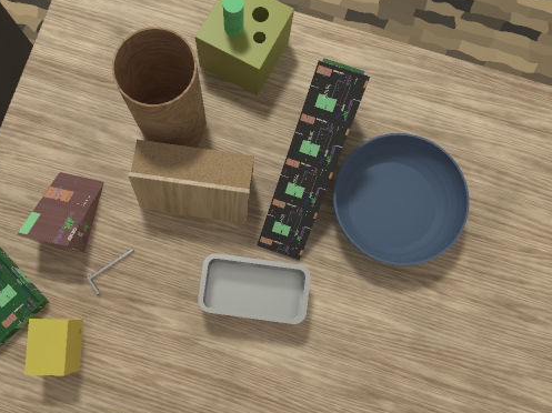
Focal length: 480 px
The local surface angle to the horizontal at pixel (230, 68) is 90 deg.
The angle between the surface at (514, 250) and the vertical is 90 deg.
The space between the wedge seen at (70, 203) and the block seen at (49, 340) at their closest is 0.082 metres.
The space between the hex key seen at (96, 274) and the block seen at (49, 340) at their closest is 0.034 metres.
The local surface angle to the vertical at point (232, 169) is 90 deg.
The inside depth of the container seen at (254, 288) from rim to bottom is 0.035 metres.
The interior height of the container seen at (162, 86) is 0.145 metres.
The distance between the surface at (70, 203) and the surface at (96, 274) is 0.092 metres.
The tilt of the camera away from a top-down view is 14 deg.
